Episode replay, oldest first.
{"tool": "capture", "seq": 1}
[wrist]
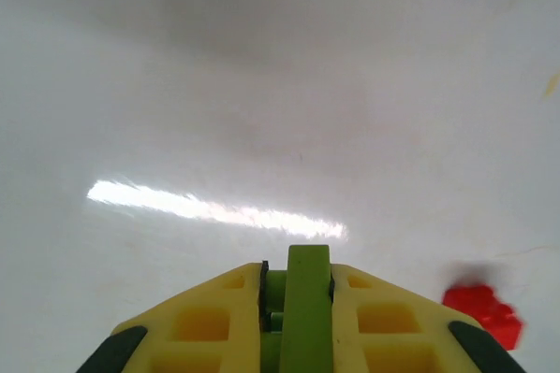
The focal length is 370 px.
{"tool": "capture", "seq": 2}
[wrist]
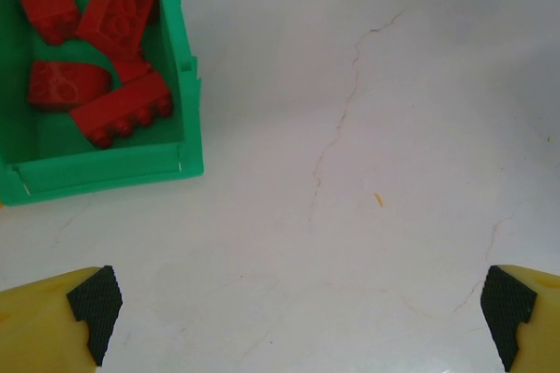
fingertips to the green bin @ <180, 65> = 6.9 cm to the left, 2.2 cm up and 14.8 cm forward
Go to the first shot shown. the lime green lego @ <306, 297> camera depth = 7.5 cm
